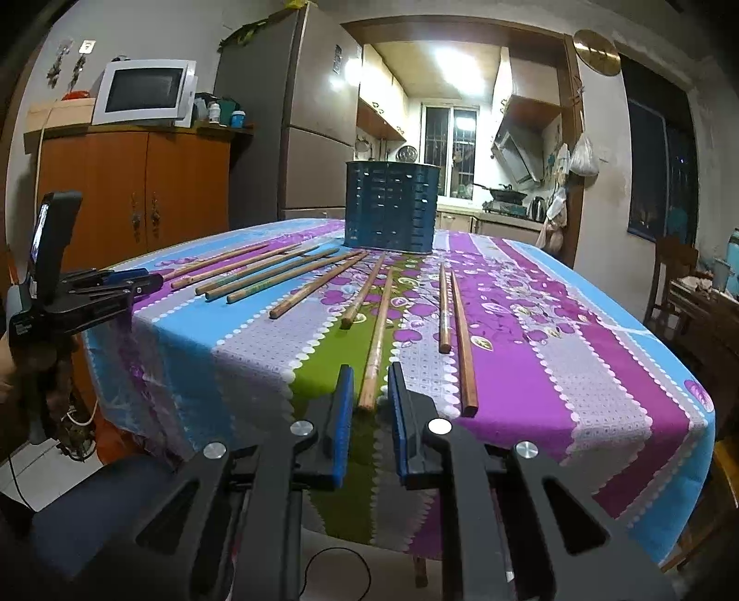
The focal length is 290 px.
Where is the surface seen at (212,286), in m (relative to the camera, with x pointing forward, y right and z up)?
(0.238, -0.150, 0.019)

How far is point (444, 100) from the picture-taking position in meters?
2.918

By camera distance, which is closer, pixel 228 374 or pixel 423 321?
pixel 228 374

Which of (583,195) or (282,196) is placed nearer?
(282,196)

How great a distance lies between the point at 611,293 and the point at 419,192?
1610mm

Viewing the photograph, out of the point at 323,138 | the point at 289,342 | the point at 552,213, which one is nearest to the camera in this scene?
the point at 289,342

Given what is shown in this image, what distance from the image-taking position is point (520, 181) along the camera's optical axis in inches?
90.33

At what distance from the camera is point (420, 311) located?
0.721ft

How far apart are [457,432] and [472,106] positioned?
13.226 ft

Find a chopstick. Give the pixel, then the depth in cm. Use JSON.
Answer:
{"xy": [377, 342], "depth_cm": 16.8}

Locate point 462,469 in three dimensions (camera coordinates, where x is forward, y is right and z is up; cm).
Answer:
(6.0, 2.3, -4.1)

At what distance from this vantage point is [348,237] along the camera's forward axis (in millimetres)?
450

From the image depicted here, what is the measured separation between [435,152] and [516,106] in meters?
1.971

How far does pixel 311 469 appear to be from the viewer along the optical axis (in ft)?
0.214

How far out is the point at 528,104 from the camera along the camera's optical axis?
1.339m

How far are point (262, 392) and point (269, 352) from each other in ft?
0.078

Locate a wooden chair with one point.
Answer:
[675,256]

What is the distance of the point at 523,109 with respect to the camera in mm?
1459

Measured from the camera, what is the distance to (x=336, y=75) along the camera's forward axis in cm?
103.5
